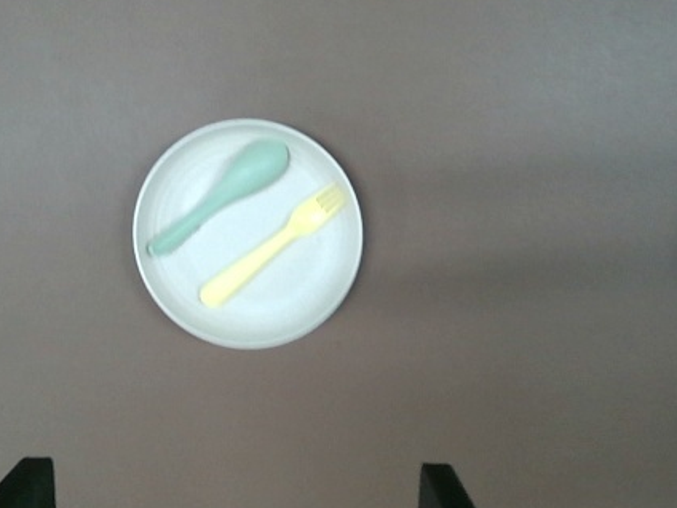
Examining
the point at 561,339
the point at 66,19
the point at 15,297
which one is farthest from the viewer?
the point at 561,339

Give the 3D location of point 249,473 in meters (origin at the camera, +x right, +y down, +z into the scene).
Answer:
(-0.086, 0.213, 0.590)

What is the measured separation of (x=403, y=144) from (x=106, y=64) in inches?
10.50

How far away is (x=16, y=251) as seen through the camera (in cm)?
53.4

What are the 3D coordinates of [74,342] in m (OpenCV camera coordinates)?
(-0.246, 0.083, 0.553)

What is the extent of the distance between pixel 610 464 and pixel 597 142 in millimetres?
309

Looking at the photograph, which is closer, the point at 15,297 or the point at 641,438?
the point at 15,297

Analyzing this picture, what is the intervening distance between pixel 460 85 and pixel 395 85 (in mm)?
57

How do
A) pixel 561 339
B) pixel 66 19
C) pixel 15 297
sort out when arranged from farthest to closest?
1. pixel 561 339
2. pixel 15 297
3. pixel 66 19

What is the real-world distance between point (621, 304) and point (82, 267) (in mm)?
498

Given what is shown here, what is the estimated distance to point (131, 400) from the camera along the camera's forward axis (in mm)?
567

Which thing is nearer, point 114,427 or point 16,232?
point 16,232

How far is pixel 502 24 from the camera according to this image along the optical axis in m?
0.55

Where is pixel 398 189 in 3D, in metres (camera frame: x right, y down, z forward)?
(0.052, -0.057, 0.560)

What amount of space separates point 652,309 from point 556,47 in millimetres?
256

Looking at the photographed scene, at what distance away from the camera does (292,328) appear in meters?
0.56

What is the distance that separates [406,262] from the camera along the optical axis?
57.2 centimetres

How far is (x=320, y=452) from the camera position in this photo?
1.946ft

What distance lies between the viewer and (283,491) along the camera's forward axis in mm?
596

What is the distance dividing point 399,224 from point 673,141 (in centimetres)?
25.1

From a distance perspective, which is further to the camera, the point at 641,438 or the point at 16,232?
the point at 641,438

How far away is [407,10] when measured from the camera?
21.06 inches

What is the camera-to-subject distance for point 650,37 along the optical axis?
1.833ft
